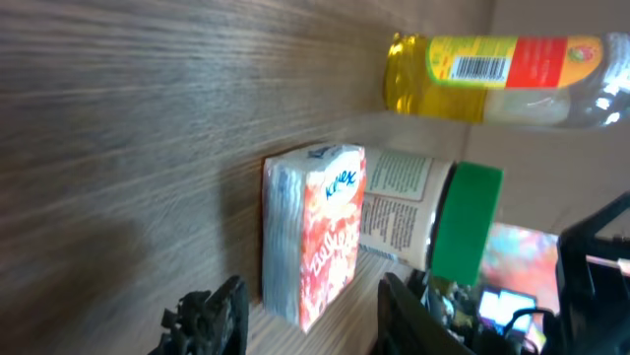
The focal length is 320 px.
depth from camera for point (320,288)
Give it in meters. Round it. 0.14
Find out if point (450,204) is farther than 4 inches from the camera yes
